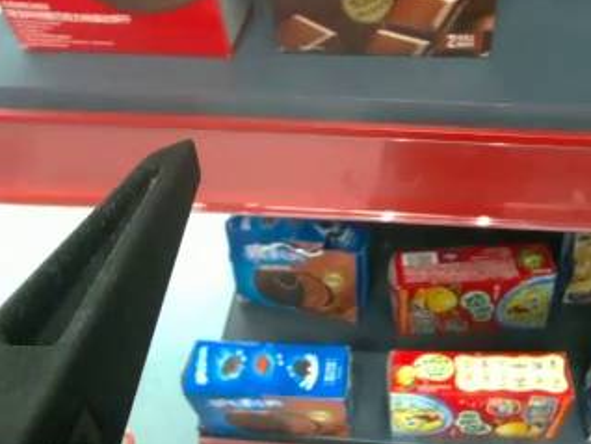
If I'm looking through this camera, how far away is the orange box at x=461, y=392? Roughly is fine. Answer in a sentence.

The z-distance from the camera to the orange box at x=461, y=392 is 20 inches.

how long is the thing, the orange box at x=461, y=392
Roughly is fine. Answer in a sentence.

Judging from the image, the orange box at x=461, y=392 is about 6 inches long.

